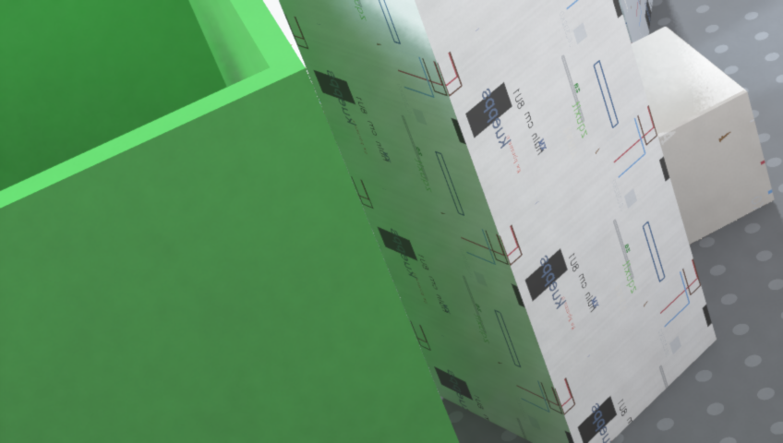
Operator: Which sits further from the lens, point (206, 213) or point (525, 245)?
Robot: My answer is point (525, 245).
Operator: Let me know how far beyond point (184, 381) point (319, 84) sits along the viewing direction. Answer in inches.
Robot: Around 4.6 inches, I think.
Operator: depth of point (426, 254)
Answer in inches.
Robot: Maybe 24.8 inches.
Operator: Quick one: depth of point (208, 18) (inches)?
Robot: 26.5 inches.
Operator: please estimate depth for point (335, 113)
Answer in inches.
Robot: Depth: 24.2 inches.
Operator: what is distance between point (206, 213) and point (335, 113)
Answer in inches.
Robot: Around 5.9 inches.
